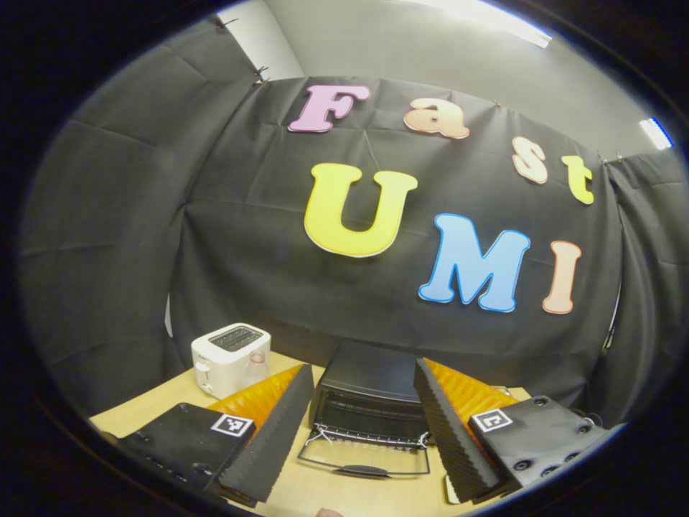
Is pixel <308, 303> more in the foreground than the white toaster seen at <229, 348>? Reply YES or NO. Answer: NO.
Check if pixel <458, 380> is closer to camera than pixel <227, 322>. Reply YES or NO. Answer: YES.
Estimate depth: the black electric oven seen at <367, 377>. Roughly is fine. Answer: The camera's distance to the black electric oven seen at <367, 377> comes out to 17 in.
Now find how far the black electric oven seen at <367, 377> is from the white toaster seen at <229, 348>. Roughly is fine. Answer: The 3D distance between the white toaster seen at <229, 348> and the black electric oven seen at <367, 377> comes to 14 in.
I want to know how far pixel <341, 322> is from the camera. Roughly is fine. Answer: Seen from the camera, pixel <341, 322> lies at a depth of 29 in.
